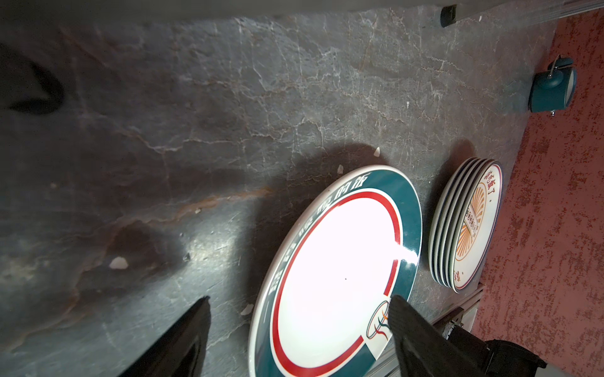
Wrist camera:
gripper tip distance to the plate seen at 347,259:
10.5 centimetres
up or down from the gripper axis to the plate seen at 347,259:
down
